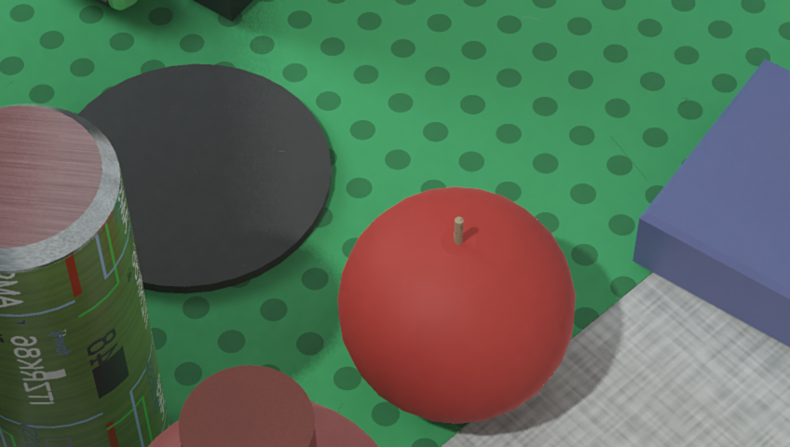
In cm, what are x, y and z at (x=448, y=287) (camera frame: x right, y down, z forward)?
(1.5, 1.8, 56.0)

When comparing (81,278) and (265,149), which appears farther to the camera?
(265,149)

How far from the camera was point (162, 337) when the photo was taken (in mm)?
626

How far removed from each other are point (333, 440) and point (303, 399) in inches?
1.09

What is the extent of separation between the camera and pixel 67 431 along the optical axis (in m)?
0.545

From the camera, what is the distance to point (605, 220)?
0.652 meters

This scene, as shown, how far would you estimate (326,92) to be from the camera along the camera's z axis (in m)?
0.685

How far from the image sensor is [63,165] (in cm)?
49.7

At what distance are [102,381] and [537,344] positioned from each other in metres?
0.124

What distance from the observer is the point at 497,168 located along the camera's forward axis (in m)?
0.665

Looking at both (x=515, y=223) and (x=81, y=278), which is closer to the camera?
(x=81, y=278)

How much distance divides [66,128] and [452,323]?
12.5 centimetres

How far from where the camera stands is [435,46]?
697 millimetres

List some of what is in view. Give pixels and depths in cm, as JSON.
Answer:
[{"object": "coaster", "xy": [213, 172], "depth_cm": 65.9}]

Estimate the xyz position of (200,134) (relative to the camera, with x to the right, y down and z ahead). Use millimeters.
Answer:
(-65, -30, 669)

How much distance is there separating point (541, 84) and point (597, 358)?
11.3 centimetres

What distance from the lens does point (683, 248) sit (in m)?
0.618
